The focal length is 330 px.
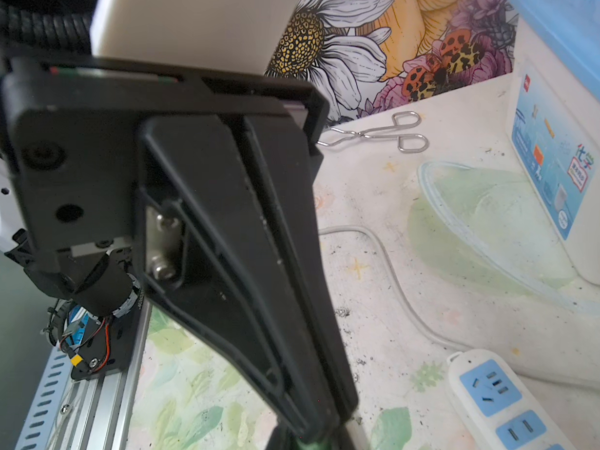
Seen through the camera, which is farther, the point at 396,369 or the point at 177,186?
the point at 396,369

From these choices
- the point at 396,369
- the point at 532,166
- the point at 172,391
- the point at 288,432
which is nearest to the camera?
the point at 288,432

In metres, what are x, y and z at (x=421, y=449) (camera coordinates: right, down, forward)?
(0.102, 0.176, 0.259)

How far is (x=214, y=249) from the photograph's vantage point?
9.3 cm

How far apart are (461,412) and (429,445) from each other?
0.04 m

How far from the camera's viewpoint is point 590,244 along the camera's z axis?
0.973 ft

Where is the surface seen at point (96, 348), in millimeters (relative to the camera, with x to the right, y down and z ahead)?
(-249, 142, 399)

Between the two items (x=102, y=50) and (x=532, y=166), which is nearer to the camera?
(x=102, y=50)

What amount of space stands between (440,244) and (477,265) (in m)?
0.05

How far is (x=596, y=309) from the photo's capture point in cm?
29.8

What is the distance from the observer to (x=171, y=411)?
0.34 meters

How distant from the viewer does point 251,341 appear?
0.330 feet

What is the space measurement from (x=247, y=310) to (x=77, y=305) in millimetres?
449

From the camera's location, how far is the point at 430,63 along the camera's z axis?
0.63 meters

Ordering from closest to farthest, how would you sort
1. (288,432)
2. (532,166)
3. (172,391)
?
(288,432)
(172,391)
(532,166)

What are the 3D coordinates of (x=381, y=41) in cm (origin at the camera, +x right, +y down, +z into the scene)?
(14.6, -29.8, 59.6)

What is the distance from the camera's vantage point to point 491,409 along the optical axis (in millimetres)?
243

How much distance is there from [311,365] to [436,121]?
21.97 inches

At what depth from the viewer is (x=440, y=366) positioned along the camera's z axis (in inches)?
11.79

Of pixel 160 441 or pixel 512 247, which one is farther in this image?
pixel 512 247

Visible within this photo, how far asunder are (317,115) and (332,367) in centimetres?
10.0

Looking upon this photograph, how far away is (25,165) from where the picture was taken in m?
0.09

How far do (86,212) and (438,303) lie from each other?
0.33 m
